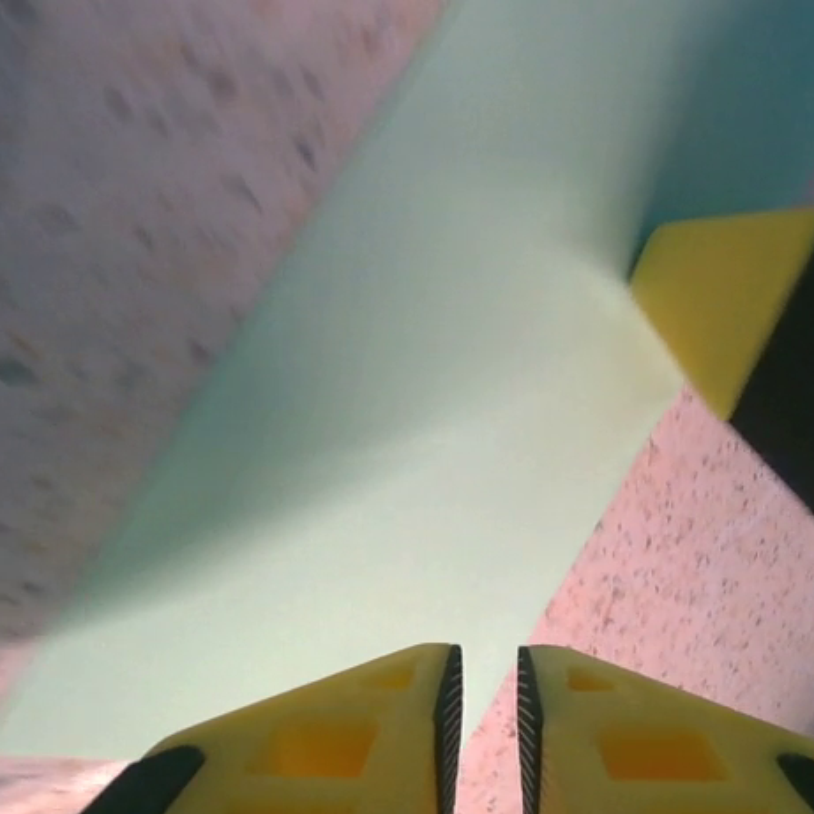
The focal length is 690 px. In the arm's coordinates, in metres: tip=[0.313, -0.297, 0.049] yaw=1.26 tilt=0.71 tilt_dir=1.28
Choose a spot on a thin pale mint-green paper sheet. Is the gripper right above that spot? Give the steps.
Thin pale mint-green paper sheet: at (392, 472)
Going straight down, the gripper lands at: (351, 549)
Gap right in the picture ≈ 0.010 m
Gap up in the picture ≈ 0.013 m
Picture right, in the arm's axes = (cos(yaw), sin(yaw)) = (cos(1.26), sin(1.26)) = (0.306, 0.952)
Picture up, in the arm's axes = (-sin(yaw), cos(yaw)) = (-0.952, 0.306)
Move = gap right * picture right + gap up * picture up = 0.010 * (0.306, 0.952) + 0.013 * (-0.952, 0.306) = (-0.009, 0.013) m
Target = tip + move = (0.313, -0.297) + (-0.009, 0.013) = (0.304, -0.284) m
Distance to move = sqrt((-0.009)^2 + 0.013^2) = 0.016 m
Lined up (within 0.02 m)? 0.016 < 0.02, so yes
